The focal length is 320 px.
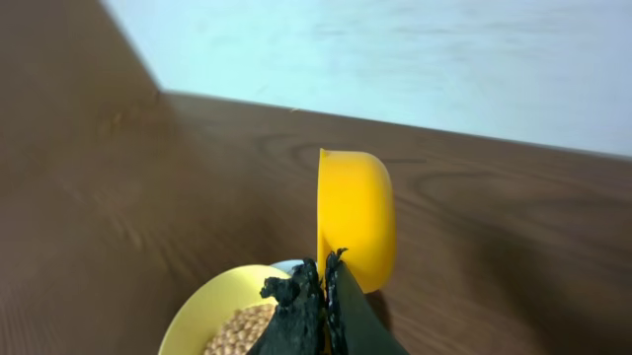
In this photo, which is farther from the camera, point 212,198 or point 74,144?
point 74,144

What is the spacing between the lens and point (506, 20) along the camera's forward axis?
1.032ft

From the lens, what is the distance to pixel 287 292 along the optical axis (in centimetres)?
8.0

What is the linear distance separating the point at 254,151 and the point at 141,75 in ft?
1.764

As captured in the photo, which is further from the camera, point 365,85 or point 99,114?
point 99,114

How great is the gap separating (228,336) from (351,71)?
0.377m

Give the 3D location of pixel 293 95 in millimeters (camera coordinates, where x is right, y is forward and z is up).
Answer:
(-35, 589, 148)

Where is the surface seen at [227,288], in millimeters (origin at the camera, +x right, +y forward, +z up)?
(-73, 274, -97)

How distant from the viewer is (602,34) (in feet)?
0.920

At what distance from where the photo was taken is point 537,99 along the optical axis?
348 millimetres

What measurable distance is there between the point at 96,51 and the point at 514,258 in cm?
94.8

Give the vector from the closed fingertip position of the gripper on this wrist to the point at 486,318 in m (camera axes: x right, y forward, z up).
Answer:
(0.145, 0.171, -0.084)

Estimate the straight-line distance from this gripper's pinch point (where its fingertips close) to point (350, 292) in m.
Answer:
0.024

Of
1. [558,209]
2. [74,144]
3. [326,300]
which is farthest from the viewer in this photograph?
[74,144]

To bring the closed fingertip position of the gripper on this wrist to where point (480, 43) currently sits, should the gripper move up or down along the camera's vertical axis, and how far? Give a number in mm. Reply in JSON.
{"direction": "up", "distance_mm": 177}

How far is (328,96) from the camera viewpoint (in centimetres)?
53.8

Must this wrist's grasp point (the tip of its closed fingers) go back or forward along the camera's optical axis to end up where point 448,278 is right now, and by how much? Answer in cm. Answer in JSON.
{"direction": "forward", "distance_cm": 20.4}

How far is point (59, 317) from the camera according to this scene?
1.328 ft

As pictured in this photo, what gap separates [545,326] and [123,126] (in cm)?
90.5

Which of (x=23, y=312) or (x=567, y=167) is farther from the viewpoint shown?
(x=23, y=312)

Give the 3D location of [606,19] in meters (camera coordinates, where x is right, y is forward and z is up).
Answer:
(0.252, 0.273, 0.134)

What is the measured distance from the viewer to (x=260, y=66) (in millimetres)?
589

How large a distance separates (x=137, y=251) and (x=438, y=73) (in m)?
0.470

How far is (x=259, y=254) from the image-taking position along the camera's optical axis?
385mm

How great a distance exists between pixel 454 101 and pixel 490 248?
7.66 inches

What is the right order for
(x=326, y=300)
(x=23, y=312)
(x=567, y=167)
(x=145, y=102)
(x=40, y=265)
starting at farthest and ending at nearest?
(x=145, y=102)
(x=40, y=265)
(x=23, y=312)
(x=567, y=167)
(x=326, y=300)

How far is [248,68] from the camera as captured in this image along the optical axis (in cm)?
61.6
